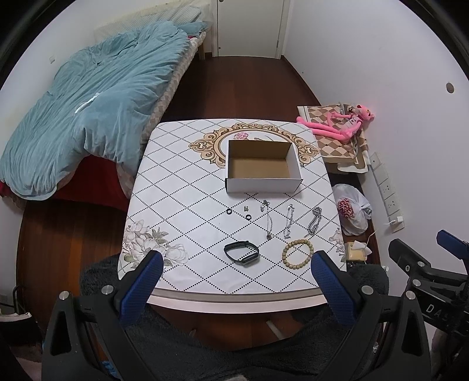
Can you tell how far the pink plush toy is from the camera? Answer in a sentence.
Seen from the camera, the pink plush toy lies at a depth of 74.3 cm.
At what distance from the camera does the white cardboard box appear? Answer in a sentence.
Along the camera's viewing axis, the white cardboard box is 49.9 cm out.
From this photo, how wide is the black smartwatch? Answer in a sentence.
The real width of the black smartwatch is roughly 7.5 cm.
Which of the black smartwatch and the blue duvet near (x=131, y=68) is at the greater distance from the camera? Answer in a sentence.
Of the pair the black smartwatch and the blue duvet, the one farther out is the blue duvet.
